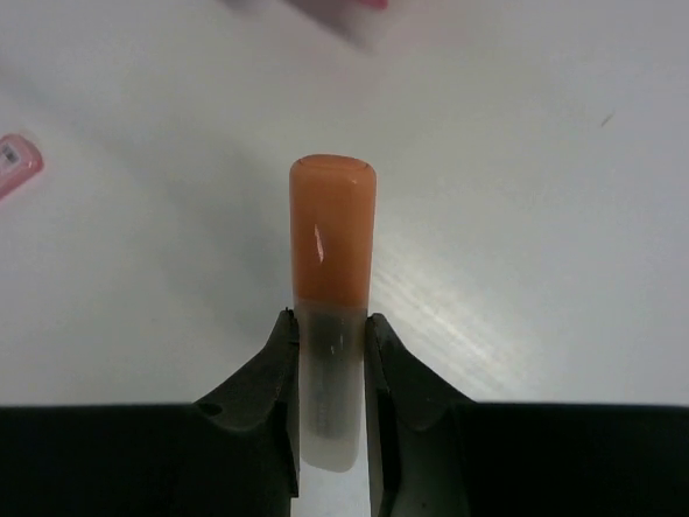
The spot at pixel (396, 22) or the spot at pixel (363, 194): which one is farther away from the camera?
The spot at pixel (396, 22), by depth.
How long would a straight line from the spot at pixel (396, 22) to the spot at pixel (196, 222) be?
That's roughly 18.3 cm.
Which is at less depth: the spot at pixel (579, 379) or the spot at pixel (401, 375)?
That would be the spot at pixel (401, 375).
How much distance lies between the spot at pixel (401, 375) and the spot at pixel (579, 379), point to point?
I get 24.8 cm.
